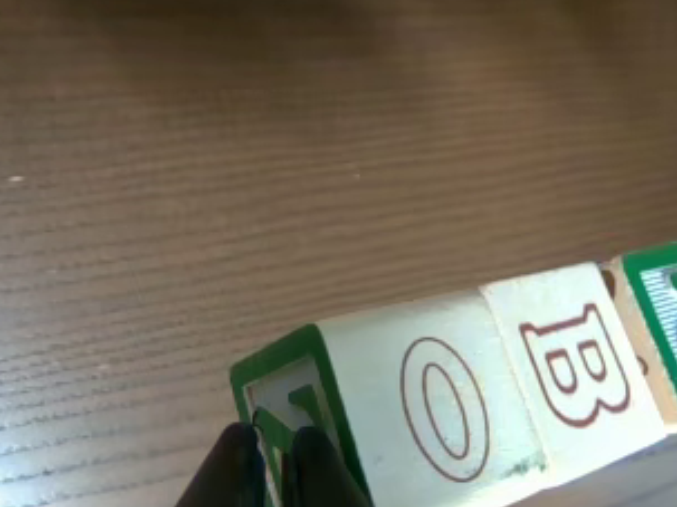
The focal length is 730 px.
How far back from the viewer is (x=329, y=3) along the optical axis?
0.222 metres

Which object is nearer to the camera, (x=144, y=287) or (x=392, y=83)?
(x=144, y=287)

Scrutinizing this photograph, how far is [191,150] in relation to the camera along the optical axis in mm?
206

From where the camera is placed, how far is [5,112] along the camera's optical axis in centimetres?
17.6

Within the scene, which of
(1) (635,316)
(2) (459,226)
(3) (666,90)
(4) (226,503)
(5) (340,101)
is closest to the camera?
(4) (226,503)

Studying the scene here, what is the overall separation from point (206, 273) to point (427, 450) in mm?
135

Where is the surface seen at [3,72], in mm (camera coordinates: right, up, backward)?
(-85, 46, -174)

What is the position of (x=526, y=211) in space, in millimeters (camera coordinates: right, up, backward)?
(72, 17, -288)

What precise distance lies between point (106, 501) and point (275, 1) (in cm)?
15.7

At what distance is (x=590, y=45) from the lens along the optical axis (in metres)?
0.290

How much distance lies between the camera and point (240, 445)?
8.6 centimetres

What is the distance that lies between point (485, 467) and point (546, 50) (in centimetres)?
21.6

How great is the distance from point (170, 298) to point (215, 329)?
19 mm

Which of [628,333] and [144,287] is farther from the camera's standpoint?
[144,287]

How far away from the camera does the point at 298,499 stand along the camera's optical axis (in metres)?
0.075

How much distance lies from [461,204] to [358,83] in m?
0.063

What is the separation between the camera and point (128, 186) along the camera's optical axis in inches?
7.79

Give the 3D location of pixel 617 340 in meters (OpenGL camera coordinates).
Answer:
(0.043, -0.013, -0.117)

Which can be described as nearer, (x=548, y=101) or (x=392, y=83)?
(x=392, y=83)

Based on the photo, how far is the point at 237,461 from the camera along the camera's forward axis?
81 mm

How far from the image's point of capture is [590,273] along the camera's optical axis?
11.8cm

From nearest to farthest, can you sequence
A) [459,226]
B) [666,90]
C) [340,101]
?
[340,101], [459,226], [666,90]

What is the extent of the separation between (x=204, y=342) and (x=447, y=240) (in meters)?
0.098
